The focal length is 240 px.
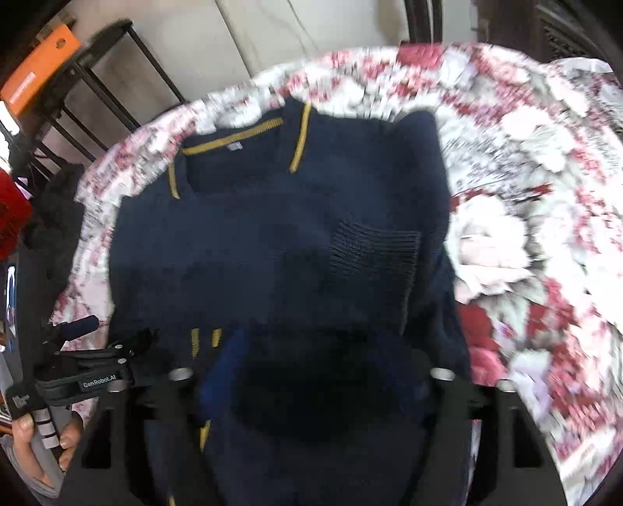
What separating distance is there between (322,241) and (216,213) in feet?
0.299

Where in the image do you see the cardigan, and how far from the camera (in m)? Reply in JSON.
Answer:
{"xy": [253, 241], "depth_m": 0.159}

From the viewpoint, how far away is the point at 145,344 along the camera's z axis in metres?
0.150

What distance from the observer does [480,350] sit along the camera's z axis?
10.5cm

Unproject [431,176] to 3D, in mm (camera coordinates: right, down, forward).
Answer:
(71, -52, 129)

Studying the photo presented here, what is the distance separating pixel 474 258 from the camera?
0.123m

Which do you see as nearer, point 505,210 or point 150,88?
point 505,210

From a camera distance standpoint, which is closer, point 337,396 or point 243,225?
point 337,396

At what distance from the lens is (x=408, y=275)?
0.127 m

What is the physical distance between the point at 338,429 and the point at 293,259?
0.347 ft

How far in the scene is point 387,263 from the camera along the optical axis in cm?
13.3

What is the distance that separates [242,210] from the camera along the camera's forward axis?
0.170 m

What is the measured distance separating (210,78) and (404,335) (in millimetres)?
783

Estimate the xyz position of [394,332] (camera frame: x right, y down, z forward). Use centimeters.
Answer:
(4.4, 3.9, 12.3)

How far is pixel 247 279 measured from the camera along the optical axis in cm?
15.6

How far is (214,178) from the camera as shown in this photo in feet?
0.628

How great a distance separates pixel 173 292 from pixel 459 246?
20.4 cm

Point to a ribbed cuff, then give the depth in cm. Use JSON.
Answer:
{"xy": [374, 249], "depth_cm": 13.6}

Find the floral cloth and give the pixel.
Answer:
[537, 202]

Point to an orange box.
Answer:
[35, 78]

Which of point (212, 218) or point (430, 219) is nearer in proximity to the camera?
point (430, 219)
